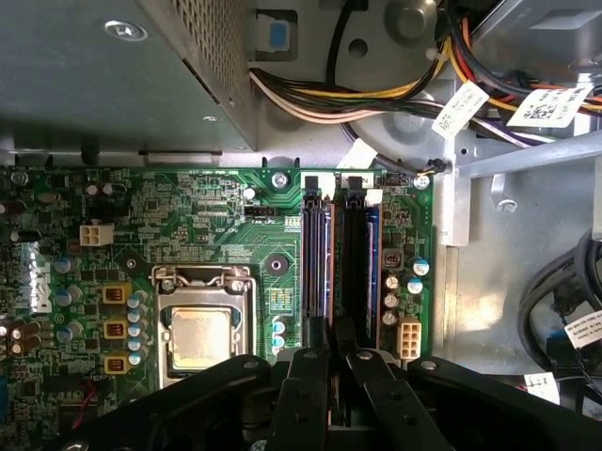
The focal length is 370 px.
**Pixel x=178, y=285 is less than 50 cm from camera, true? Reply YES or NO.**
YES

**Depth estimate for pixel x=358, y=287, please. No need to be exact.**
17 cm

**how much deeper in the frame is pixel x=343, y=310 than pixel x=440, y=435
No need to be exact.**
10 cm

